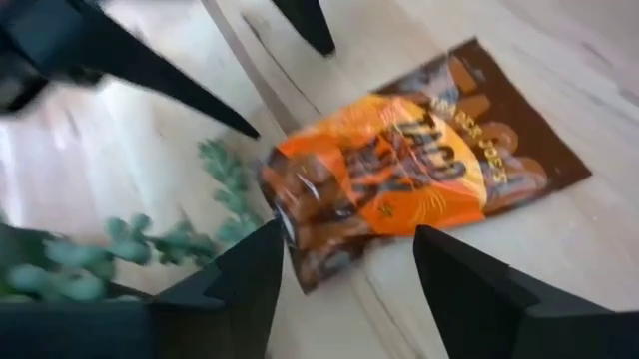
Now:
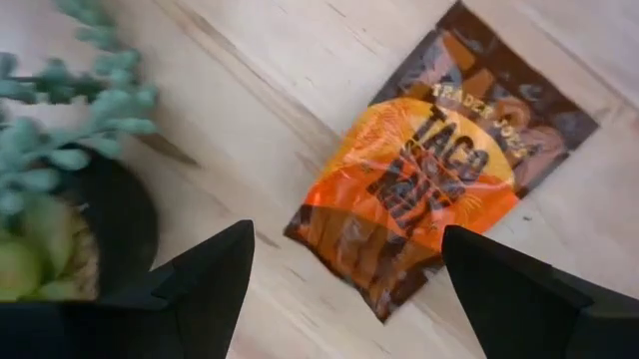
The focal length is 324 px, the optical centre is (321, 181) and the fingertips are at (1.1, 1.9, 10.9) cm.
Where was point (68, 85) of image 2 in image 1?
[185, 247]
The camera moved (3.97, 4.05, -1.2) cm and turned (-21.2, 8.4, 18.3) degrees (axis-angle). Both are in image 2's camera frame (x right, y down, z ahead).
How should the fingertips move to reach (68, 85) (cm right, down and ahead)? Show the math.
Same point in image 1: (185, 247)
Lens distortion: small
With the camera's turn undone = (185, 247) rotated by (21.2, -8.4, -18.3) degrees = (141, 177)
Shift in y = 177 − 85 = 92 px
Pixels from centre = 177 − 181 = -4 px
Depth = (focal length × move down − pixels from centre × move ahead) / shift = (324 × 4.05 − (-4) × (-1.2)) / 92 = (1312.2 − 4.8) / 92 = 1307.4 / 92 = 14.2 cm
Right of the camera = (x − centre x) × depth / focal length = (68 − 321) × 14.2 / 324 = -11.1 cm
Down from the camera = (y − centre y) × depth / focal length = (85 − 181) × 14.2 / 324 = -4.2 cm
From the fingertips = (right, down, depth) − fingertips = (-11.1, -4.2, 14.2) − (1.1, 1.9, 10.9) = (-12.2, -6.1, 3.3) cm
Between the fingers? no
